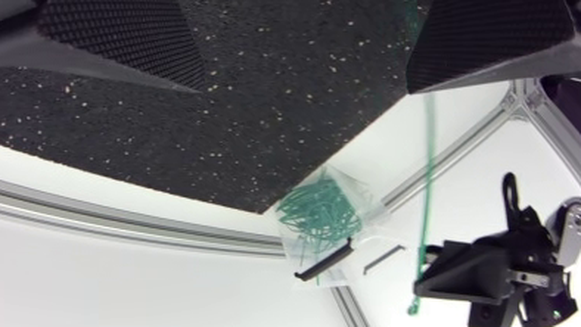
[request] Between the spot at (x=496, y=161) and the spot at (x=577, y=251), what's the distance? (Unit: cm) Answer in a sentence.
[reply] From the spot at (x=496, y=161) to the spot at (x=577, y=251) it is 56.9cm.
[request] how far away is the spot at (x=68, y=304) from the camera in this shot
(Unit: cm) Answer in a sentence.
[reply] The spot at (x=68, y=304) is at a depth of 35.8cm.
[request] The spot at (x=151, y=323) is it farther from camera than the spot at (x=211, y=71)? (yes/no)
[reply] Yes
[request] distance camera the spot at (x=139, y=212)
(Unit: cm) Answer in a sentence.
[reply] The depth of the spot at (x=139, y=212) is 51.7cm.
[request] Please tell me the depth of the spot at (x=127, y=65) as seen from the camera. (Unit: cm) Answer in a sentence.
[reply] Relative to the camera, the spot at (x=127, y=65) sits at a depth of 6.9cm.
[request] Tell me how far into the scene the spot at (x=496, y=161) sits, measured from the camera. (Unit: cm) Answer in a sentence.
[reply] The spot at (x=496, y=161) sits 75.5cm from the camera.
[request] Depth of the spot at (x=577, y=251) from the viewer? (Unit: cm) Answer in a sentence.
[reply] The z-distance from the camera to the spot at (x=577, y=251) is 24.5cm.
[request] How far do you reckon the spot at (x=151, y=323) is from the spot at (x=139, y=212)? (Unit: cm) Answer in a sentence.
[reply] A straight line from the spot at (x=151, y=323) to the spot at (x=139, y=212) would be 18.3cm long.
